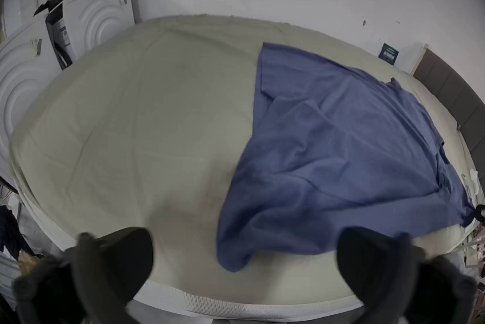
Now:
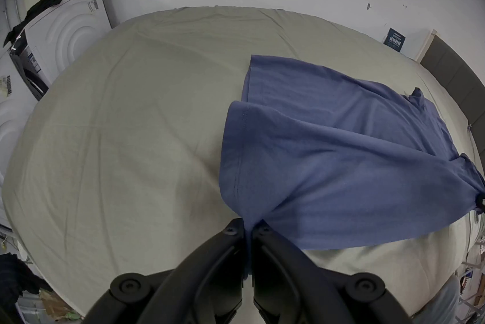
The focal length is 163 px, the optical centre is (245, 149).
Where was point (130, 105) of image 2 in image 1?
[168, 65]
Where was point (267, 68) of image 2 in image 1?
[273, 54]
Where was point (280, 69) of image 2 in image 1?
[283, 55]
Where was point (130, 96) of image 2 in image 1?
[166, 60]
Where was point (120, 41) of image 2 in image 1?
[150, 31]
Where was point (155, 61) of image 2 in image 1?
[186, 44]
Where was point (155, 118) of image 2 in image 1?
[189, 71]
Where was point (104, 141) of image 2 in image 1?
[142, 82]
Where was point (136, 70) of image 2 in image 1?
[170, 48]
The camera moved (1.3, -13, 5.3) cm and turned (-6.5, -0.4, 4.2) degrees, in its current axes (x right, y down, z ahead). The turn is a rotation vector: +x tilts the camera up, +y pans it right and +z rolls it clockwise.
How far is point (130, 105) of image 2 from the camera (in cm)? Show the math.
Same point in image 1: (168, 65)
Lens distortion: too large to triangulate
Depth by eye ≈ 22.8 cm
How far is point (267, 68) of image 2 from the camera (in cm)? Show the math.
Same point in image 1: (273, 54)
Lens distortion: too large to triangulate
Depth by eye ≈ 27.5 cm
